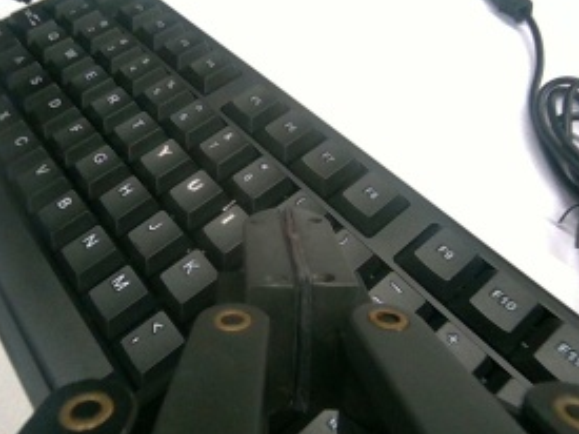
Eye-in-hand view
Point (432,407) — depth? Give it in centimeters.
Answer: Around 5.5 centimeters.
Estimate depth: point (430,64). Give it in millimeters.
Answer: Depth: 216 millimeters.
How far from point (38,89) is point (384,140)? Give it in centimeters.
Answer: Best guess: 14.2 centimeters.
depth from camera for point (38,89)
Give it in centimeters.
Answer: That's 17.6 centimeters.
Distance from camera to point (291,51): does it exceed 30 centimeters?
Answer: Nope.
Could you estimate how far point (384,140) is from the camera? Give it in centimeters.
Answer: The depth is 18.9 centimeters.
